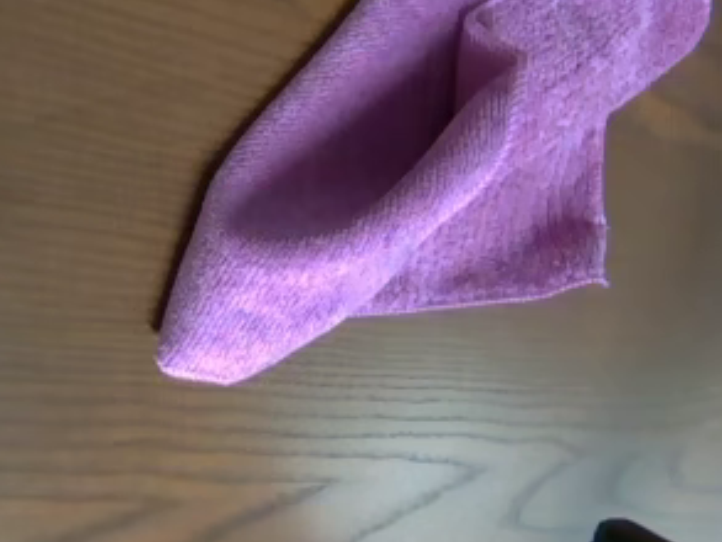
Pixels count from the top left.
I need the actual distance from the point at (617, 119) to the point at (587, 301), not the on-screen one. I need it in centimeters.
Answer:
9.5 cm
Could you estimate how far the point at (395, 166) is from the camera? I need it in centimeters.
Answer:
30.6 cm
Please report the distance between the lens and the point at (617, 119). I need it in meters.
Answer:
0.404 m
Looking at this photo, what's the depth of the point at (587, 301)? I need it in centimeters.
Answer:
44.4 cm
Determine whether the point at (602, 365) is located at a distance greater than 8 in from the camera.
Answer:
Yes
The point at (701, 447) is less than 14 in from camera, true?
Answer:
No
